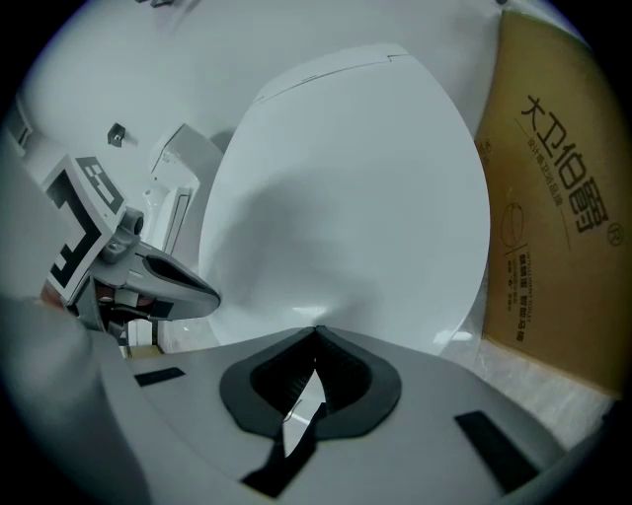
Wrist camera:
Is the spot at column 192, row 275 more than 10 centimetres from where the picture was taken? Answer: yes
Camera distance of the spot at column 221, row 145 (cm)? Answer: 71.1 centimetres
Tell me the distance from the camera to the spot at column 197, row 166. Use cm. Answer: 50.6 centimetres
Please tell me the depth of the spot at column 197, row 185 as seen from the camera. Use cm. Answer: 53.9 centimetres
